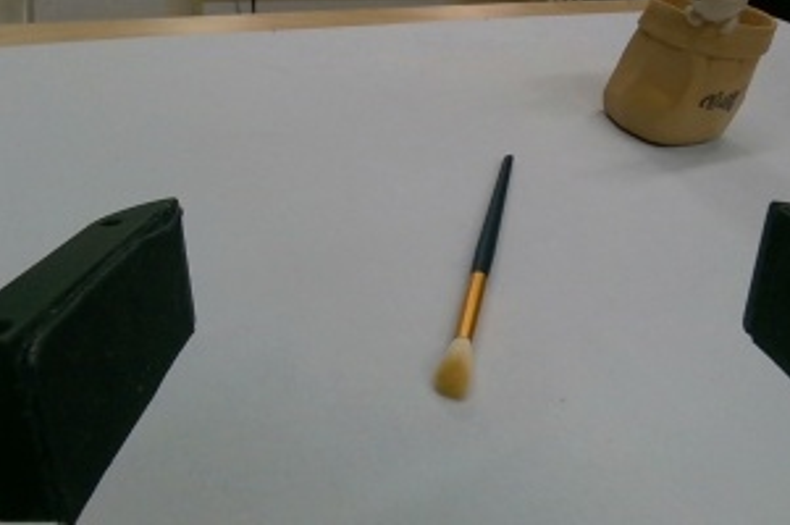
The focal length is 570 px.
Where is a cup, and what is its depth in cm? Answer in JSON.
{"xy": [681, 80], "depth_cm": 32.8}
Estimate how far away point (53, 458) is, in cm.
5.9
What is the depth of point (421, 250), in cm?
24.0
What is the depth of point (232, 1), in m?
1.552
